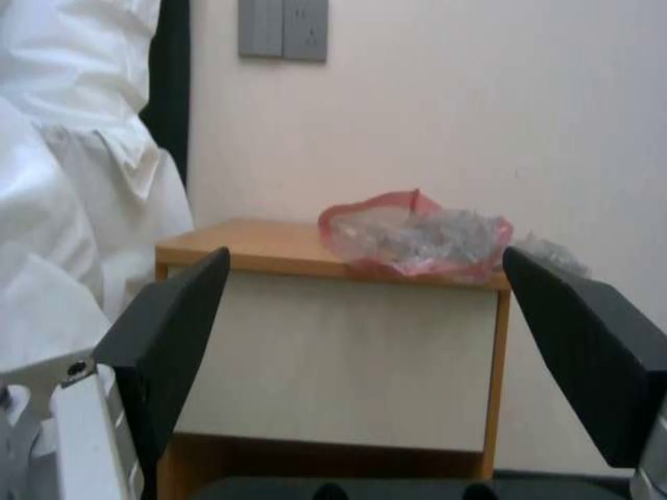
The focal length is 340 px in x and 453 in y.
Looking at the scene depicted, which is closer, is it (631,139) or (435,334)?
(435,334)

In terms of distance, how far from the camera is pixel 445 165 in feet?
2.24

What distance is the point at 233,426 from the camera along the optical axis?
0.38 metres

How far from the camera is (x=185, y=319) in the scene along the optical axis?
95 millimetres

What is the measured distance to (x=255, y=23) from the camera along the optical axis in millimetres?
648

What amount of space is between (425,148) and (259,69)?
1.140 ft

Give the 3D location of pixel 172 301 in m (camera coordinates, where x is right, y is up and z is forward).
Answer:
(-0.044, -0.010, 0.093)

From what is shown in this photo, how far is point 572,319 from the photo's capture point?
8.5 centimetres

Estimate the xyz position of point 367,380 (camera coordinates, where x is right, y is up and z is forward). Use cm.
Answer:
(3.6, -10.9, 37.8)

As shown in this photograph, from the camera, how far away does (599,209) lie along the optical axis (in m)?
0.69

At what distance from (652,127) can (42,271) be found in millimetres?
946

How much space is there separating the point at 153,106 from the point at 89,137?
0.23 meters

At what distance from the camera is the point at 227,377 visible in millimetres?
374

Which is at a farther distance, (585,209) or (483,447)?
(585,209)

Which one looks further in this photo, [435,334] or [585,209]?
[585,209]

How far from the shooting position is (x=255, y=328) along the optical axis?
0.37 m

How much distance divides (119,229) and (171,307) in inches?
16.28

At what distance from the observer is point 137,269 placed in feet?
1.50

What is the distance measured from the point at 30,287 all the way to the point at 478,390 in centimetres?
39.4

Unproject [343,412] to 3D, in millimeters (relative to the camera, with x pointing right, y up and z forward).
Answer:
(10, -137, 382)

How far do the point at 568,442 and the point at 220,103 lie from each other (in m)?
0.91
